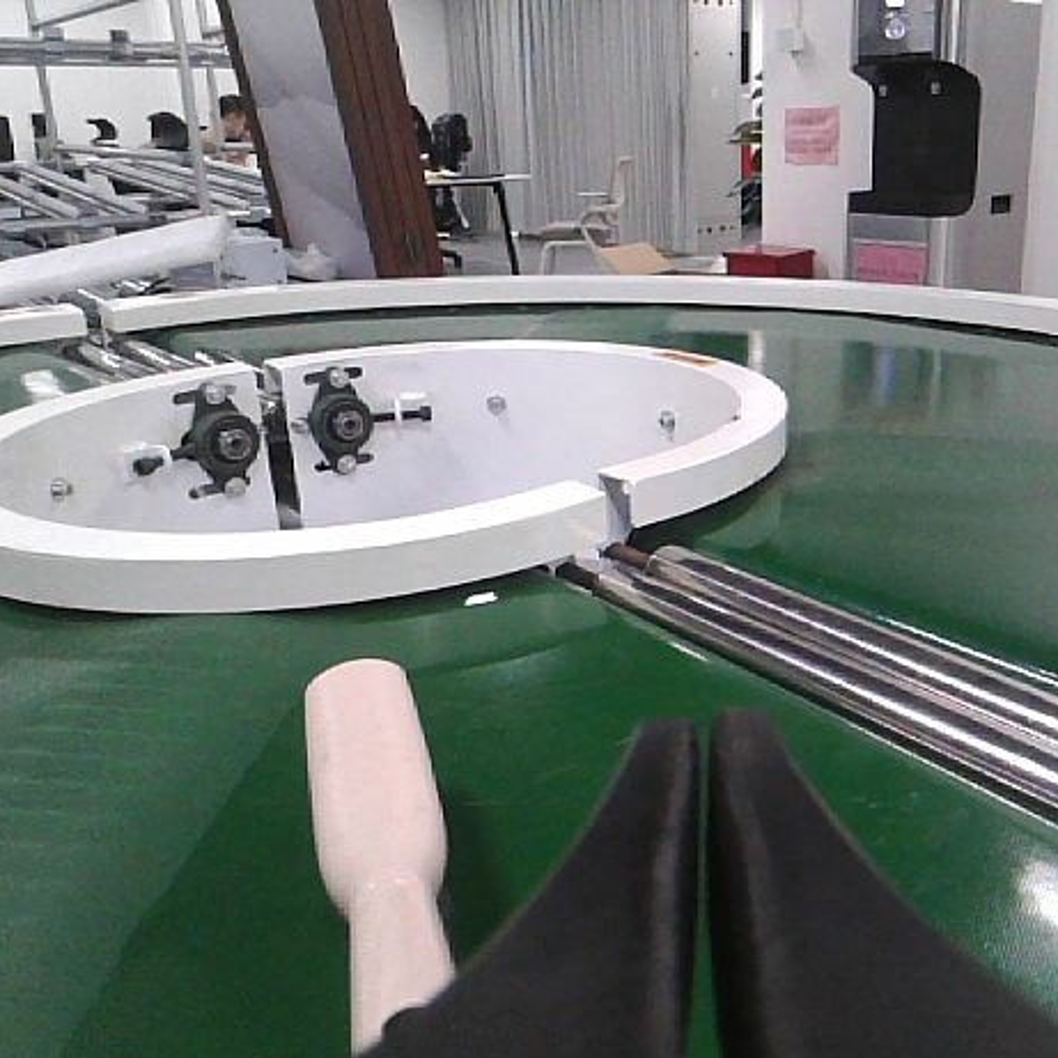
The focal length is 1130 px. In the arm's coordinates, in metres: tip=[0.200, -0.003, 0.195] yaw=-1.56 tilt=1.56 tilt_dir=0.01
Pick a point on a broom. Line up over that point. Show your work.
Broom: at (375, 804)
Spot straight below the gripper: (695, 798)
Offset right in the image ≈ -0.098 m
Offset up in the image ≈ 0.198 m
Image right, in the arm's axes = (cos(yaw), sin(yaw)) = (cos(-1.56), sin(-1.56)) = (0.011, -1.000)
Image up, in the arm's axes = (-sin(yaw), cos(yaw)) = (1.000, 0.011)
Move = offset right × image right + offset up × image up = -0.098 × (0.011, -1.000) + 0.198 × (1.000, 0.011) = (0.197, 0.100) m
New position = tip + move = (0.200, -0.003) + (0.197, 0.100) = (0.397, 0.097) m
Distance to move = √(0.197² + 0.100²) = 0.221 m
Lined up already (within 0.02 m)? 0.221 ≥ 0.02, so no
